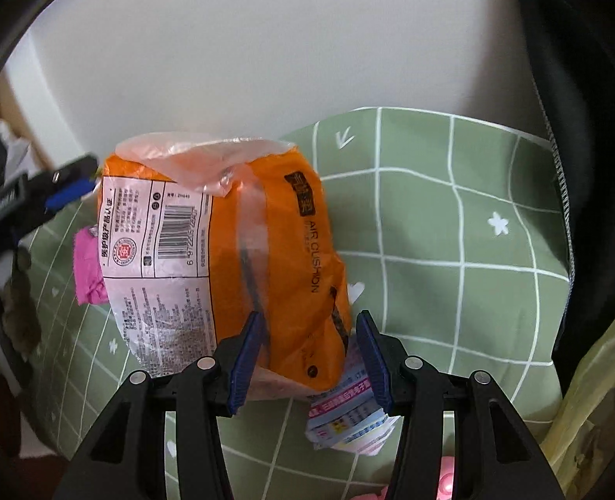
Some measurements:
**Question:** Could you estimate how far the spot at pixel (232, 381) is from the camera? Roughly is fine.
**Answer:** 0.07 m

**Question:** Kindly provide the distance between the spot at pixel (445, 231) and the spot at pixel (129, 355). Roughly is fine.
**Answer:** 0.24 m

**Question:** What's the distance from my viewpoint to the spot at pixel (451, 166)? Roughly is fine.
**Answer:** 0.12 m

